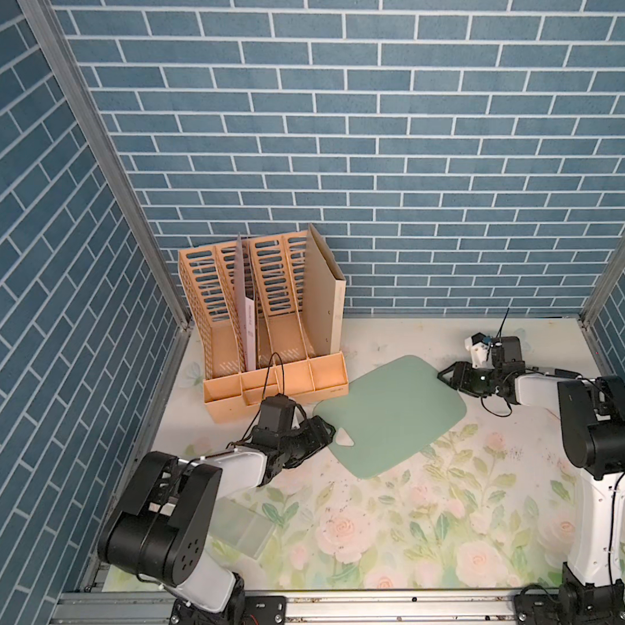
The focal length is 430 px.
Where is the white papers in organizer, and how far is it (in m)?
(246, 313), 0.872 m
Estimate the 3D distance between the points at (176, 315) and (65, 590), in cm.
70.9
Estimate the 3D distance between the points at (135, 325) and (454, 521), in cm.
86.2
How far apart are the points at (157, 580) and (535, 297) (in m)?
1.12
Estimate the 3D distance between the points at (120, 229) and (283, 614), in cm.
88.3
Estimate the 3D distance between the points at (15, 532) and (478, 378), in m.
0.89
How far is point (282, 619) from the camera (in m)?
0.75
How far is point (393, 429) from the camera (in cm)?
100.1
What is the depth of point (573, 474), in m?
0.63
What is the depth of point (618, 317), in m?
1.14
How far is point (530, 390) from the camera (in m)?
0.78
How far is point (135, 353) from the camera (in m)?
1.03
